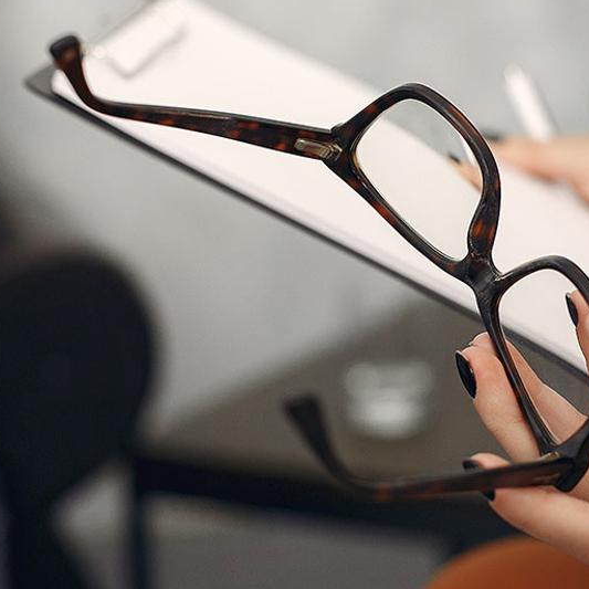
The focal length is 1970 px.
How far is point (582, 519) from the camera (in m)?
0.534
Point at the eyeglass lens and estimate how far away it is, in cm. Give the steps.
Position in the image: (419, 174)
Opposite edges: (387, 111), (466, 253)
Apparent size = sqrt((466 - 387)^2 + (253 - 111)^2) = 162 px
Real size: about 5.1 cm
Distance from the camera = focal length * real size / apparent size = 1970 * 5.1 / 162 = 62.0 cm
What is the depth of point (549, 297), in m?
0.581
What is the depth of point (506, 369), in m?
0.563
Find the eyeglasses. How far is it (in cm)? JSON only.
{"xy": [433, 234], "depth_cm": 61.0}
